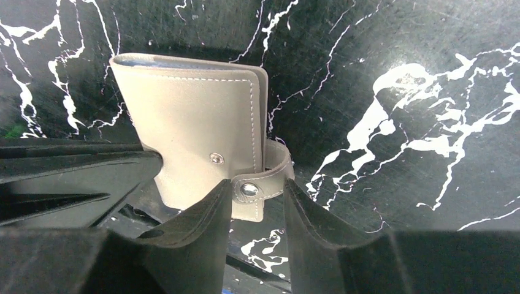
the taupe wallet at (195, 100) depth from viewpoint (centimetres) = 12.4
L/R of the taupe wallet w.r.t. gripper = left
